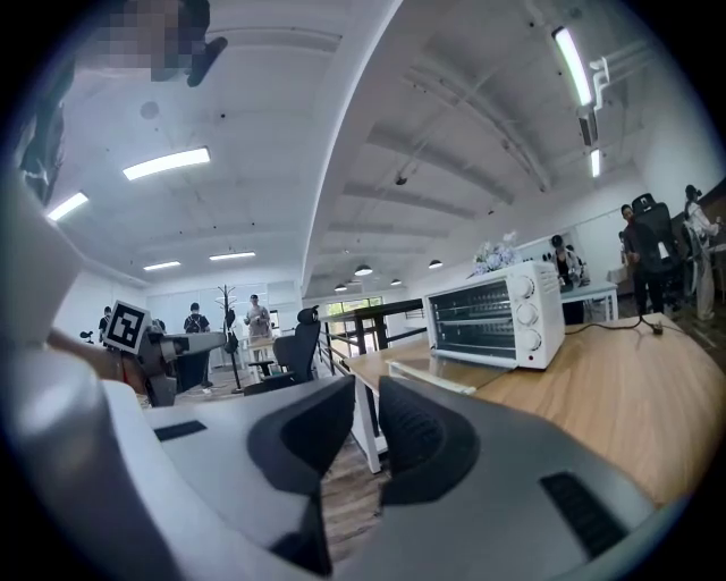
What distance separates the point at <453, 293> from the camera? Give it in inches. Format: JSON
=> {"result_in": 21.4}
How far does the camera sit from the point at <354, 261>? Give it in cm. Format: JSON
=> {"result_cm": 705.4}
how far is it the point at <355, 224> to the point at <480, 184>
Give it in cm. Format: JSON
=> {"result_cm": 369.7}
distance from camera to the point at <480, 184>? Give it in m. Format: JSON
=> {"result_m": 3.461}
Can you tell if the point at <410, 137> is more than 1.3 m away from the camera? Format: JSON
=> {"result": true}
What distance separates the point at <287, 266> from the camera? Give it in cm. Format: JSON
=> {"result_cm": 514.5}
